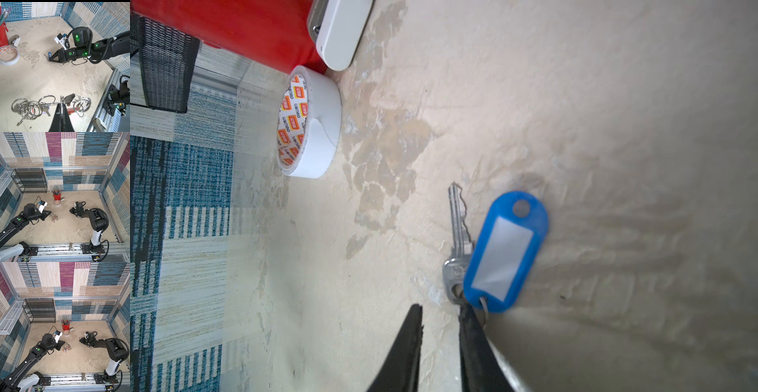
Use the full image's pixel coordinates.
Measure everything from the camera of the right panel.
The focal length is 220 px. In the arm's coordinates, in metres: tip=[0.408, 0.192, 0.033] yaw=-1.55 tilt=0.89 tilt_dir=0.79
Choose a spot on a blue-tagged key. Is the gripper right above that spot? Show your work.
Blue-tagged key: at (458, 238)
Going straight down, the gripper lands at: (458, 309)
Error right in the image ≈ 0.002 m
Error up in the image ≈ 0.032 m
Image right, in the arm's axes = (cos(yaw), sin(yaw)) = (cos(-1.55), sin(-1.55)) = (0.021, -1.000)
Image up, in the arm's axes = (-sin(yaw), cos(yaw)) = (1.000, 0.021)
Move = error right × image right + error up × image up = 0.002 × (0.021, -1.000) + 0.032 × (1.000, 0.021) = (0.032, -0.001) m
New position = tip + move = (0.408, 0.192) + (0.032, -0.001) = (0.440, 0.191) m
Distance to move = √(0.032² + (-0.001)²) = 0.032 m
Lined up (within 0.02 m)? 0.032 ≥ 0.02, so no
